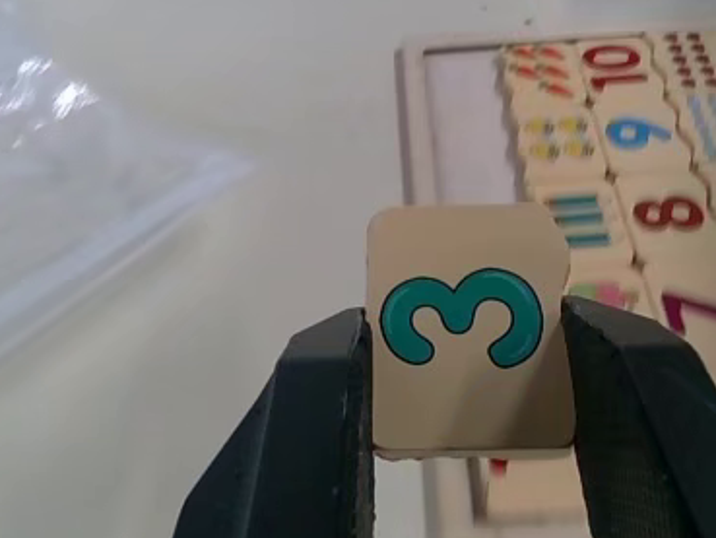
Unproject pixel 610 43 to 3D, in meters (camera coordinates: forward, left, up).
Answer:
(0.286, -0.096, 0.086)

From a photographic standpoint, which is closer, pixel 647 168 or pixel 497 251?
pixel 497 251

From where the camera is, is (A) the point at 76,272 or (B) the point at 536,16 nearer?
(A) the point at 76,272

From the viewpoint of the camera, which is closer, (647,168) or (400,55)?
(647,168)

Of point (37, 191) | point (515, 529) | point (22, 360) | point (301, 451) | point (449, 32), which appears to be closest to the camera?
point (301, 451)

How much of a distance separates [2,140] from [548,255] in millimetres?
242

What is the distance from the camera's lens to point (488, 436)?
9.5cm

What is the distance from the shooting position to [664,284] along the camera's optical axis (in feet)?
0.72

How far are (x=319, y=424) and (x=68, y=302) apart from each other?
0.19m

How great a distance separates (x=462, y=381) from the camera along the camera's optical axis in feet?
0.32

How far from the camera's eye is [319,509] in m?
0.06

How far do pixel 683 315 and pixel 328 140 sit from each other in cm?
13.5

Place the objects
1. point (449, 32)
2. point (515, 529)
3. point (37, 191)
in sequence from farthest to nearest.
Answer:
1. point (449, 32)
2. point (37, 191)
3. point (515, 529)

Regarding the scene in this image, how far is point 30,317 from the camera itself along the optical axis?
237mm

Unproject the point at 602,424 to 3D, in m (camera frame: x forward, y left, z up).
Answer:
(0.084, -0.027, -0.017)

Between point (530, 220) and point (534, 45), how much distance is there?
0.21 m

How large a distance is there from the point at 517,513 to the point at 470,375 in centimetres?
10.4

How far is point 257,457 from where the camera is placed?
70mm

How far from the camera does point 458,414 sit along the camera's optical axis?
0.314 ft

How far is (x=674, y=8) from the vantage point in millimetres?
303

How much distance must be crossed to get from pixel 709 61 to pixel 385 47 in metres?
0.12

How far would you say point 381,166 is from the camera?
266mm

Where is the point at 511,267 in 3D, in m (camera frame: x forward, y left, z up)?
(0.102, -0.020, 0.000)
